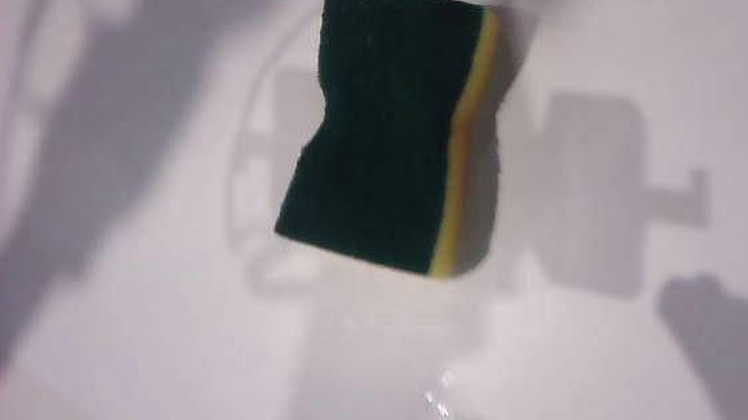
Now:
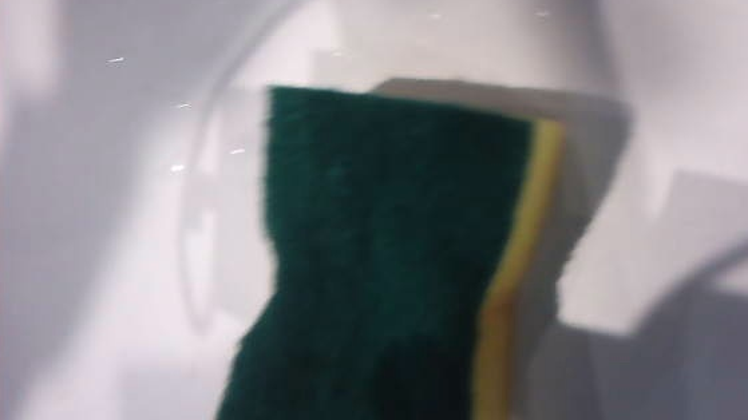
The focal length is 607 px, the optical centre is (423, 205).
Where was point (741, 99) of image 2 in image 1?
[592, 4]
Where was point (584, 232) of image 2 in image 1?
[510, 85]
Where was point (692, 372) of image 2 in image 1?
[567, 156]
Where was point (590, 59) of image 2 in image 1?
out of view
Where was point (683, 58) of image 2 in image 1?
out of view
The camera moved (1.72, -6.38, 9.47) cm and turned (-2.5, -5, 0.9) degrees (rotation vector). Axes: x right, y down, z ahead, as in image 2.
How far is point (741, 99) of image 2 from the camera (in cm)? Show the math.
Match in image 1: (592, 4)
Lens distortion: small
With the camera's turn undone = (592, 4) rotated by (2.5, 5, -0.9) degrees = (650, -35)
Shift in y = -35 − 99 = -134 px
Pixels from centre = -35 − 205 = -240 px
Depth = (focal length × move down − pixels from centre × move ahead) ÷ shift = (607 × (-6.38) − (-240) × 9.47) ÷ (-134) = (-3872.66 − (-2272.8)) ÷ (-134) = -1599.86 ÷ (-134) = 11.9 cm
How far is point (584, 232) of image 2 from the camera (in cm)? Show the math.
Match in image 1: (510, 85)
Lens distortion: small
With the camera's turn undone = (510, 85) rotated by (2.5, 5, -0.9) degrees = (564, 53)
Shift in y = 53 − 232 = -179 px
Pixels from centre = 53 − 205 = -152 px
Depth = (focal length × move down − pixels from centre × move ahead) ÷ shift = (607 × (-6.38) − (-152) × 9.47) ÷ (-179) = (-3872.66 − (-1439.44)) ÷ (-179) = -2433.22 ÷ (-179) = 13.6 cm
